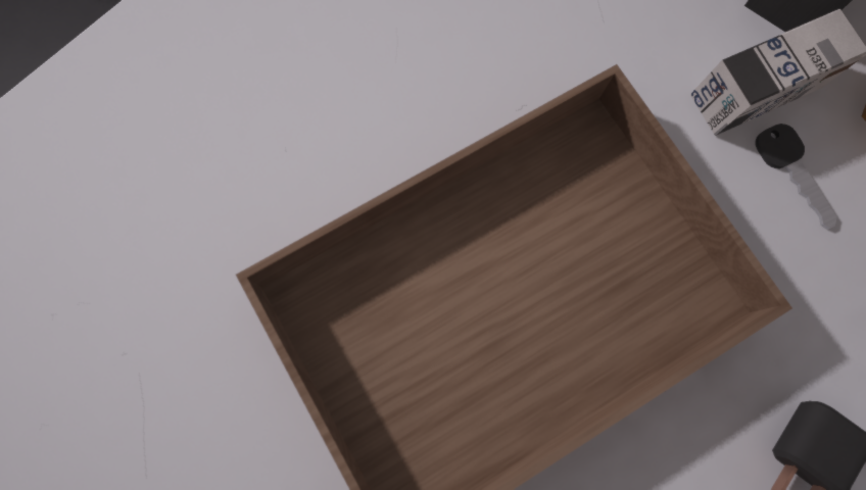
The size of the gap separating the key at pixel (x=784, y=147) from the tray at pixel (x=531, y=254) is 47 mm.
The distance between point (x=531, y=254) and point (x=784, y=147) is 128 mm.
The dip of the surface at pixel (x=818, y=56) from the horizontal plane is 0 degrees.
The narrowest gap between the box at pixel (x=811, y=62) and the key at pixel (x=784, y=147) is 7 mm.
